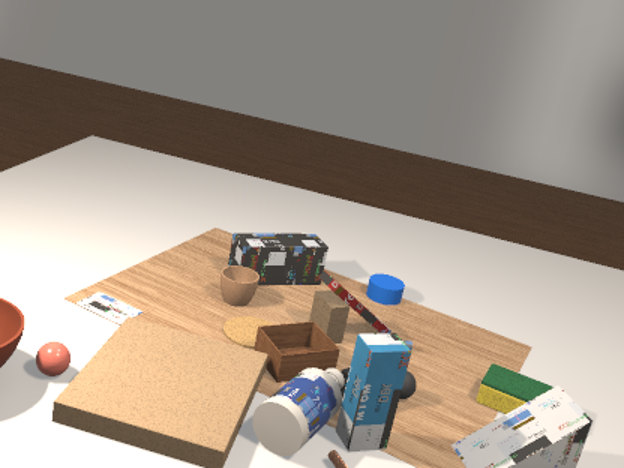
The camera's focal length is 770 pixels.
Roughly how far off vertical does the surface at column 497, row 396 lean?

2 degrees

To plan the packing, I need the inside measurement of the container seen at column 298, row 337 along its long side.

86 millimetres

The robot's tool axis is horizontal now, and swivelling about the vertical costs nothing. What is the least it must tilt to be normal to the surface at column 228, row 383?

90 degrees

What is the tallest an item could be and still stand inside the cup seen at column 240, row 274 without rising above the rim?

44 millimetres

